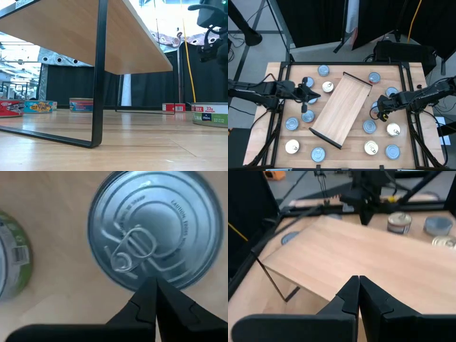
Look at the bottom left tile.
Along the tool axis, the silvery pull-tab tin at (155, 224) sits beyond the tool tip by 4.5 centimeters.
